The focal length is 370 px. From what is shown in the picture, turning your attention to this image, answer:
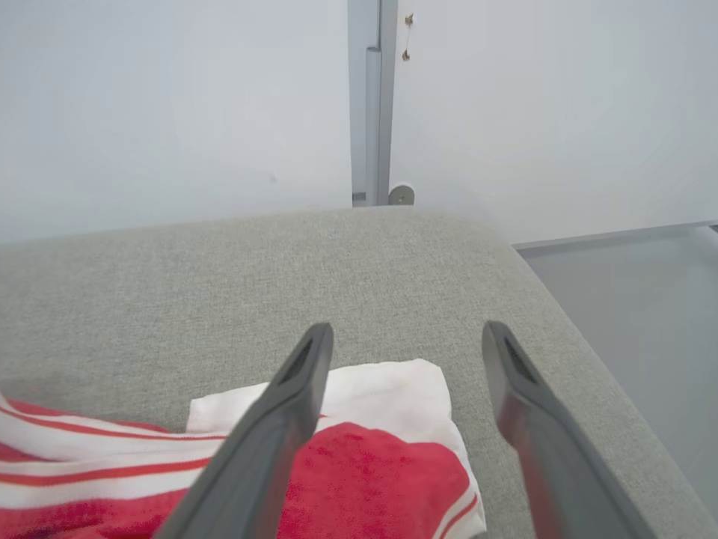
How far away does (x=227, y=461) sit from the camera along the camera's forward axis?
2.63 inches

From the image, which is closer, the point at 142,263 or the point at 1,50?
the point at 142,263

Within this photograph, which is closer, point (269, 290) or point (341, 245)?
point (269, 290)

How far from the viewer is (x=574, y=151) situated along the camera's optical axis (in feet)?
1.975

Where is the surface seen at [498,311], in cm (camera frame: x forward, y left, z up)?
(26.4, -10.3, -3.1)

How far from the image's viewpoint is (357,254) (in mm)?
300

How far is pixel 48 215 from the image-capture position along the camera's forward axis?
440 millimetres

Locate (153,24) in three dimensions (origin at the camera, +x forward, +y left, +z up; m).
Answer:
(0.344, 0.186, 0.222)

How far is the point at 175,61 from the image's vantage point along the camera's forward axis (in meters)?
0.368

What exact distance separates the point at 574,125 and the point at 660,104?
0.562 feet

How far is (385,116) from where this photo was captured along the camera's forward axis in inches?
19.72

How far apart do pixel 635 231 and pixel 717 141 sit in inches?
9.18

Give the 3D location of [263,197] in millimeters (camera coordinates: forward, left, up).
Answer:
(484, 120, 92)

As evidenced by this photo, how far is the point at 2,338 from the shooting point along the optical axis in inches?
9.15

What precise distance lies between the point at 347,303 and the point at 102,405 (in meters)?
0.144

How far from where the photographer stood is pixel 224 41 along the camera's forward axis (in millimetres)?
365

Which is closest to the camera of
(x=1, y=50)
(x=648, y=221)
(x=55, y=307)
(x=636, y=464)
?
(x=636, y=464)

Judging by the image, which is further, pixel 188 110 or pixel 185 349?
pixel 188 110

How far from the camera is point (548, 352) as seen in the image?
0.782ft

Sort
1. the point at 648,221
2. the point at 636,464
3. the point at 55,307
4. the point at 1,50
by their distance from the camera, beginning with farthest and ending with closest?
the point at 648,221 > the point at 1,50 > the point at 55,307 > the point at 636,464

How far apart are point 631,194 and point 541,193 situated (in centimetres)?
22.9

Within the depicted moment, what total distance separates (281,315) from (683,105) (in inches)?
30.46

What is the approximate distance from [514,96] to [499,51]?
0.073 meters
